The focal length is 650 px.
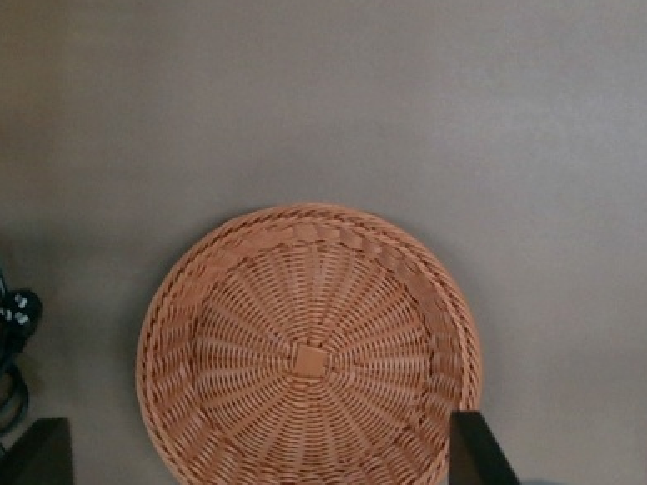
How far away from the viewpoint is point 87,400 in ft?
2.05

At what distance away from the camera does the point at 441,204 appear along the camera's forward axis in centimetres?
58.9

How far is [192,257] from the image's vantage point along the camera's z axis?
1.793ft

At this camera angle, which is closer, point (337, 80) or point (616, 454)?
point (337, 80)

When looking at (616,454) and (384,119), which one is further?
(616,454)

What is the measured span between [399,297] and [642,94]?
0.29 m

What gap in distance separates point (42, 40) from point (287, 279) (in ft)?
1.01

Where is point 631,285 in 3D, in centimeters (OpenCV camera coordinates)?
(28.8, 4.1, 59.7)

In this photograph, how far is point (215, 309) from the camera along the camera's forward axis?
592 millimetres

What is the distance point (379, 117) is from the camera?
0.58 metres

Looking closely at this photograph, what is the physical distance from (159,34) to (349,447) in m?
0.41

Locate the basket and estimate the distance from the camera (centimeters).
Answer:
(310, 369), 59.8 centimeters

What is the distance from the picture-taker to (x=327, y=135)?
22.95 inches

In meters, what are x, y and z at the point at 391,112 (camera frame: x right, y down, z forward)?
(0.061, -0.118, 0.578)

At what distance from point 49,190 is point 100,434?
23.3 cm

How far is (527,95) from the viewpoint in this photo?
57.3cm

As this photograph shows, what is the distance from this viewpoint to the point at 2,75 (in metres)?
0.58
